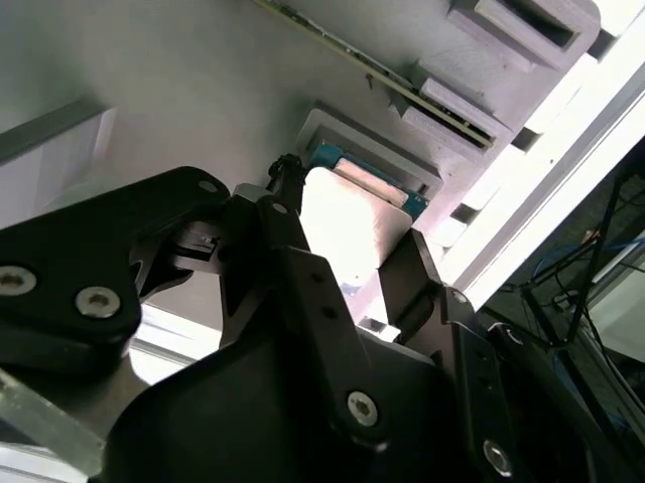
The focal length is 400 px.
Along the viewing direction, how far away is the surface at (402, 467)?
about 2.6 inches
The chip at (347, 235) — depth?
about 5.9 inches
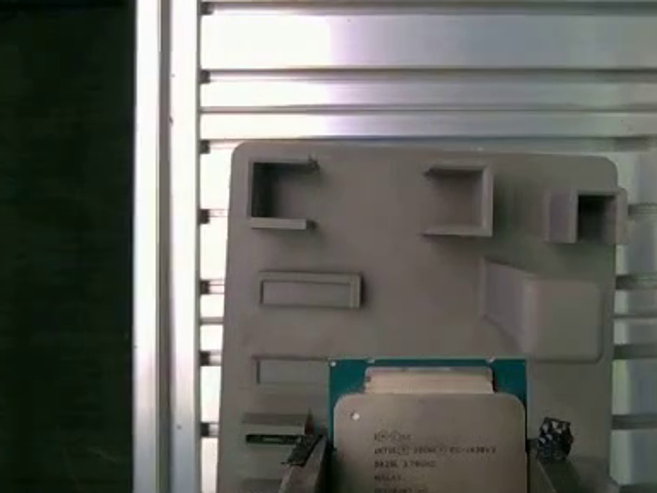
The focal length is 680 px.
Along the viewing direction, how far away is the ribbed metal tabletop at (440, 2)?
about 14.9 inches
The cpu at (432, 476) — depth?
about 6.0 inches
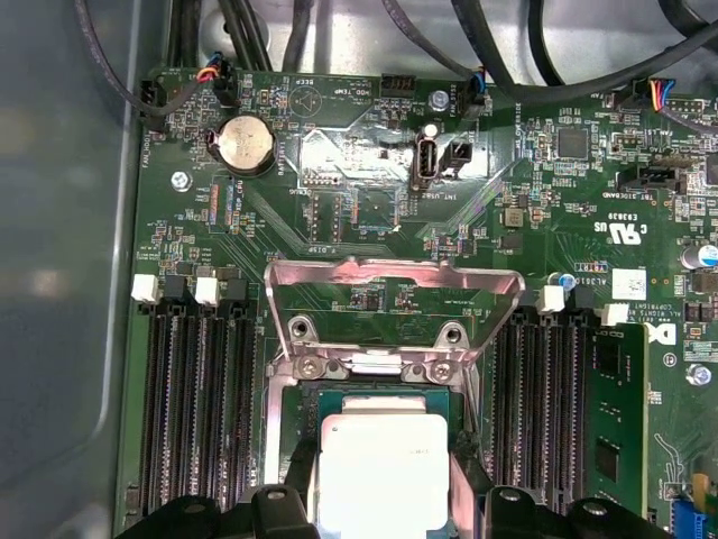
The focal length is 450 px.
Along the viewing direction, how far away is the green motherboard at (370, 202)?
about 6.5 inches
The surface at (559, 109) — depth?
about 6.7 inches
